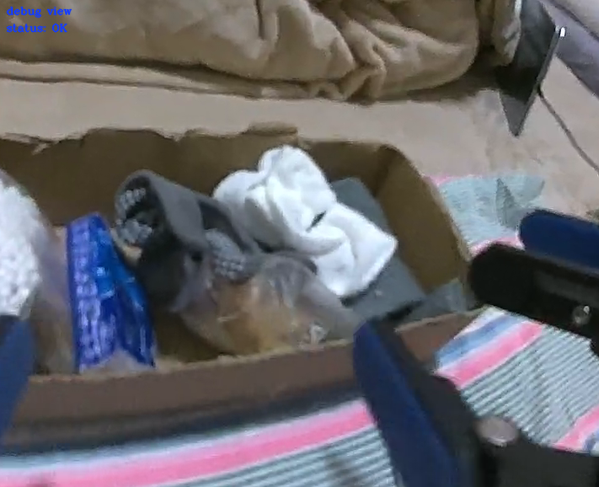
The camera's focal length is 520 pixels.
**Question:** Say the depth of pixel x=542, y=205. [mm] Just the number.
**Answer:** 457

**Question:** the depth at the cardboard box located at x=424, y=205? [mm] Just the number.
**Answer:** 305

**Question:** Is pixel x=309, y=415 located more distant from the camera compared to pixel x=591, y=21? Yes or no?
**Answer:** No

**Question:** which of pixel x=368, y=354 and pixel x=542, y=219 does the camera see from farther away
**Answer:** pixel x=542, y=219

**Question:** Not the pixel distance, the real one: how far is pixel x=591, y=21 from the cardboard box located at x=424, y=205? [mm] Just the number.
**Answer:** 1214

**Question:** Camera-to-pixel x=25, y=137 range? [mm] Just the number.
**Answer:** 213

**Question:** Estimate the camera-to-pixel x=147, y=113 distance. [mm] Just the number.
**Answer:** 402

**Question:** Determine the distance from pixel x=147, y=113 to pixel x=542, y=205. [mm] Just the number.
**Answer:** 372

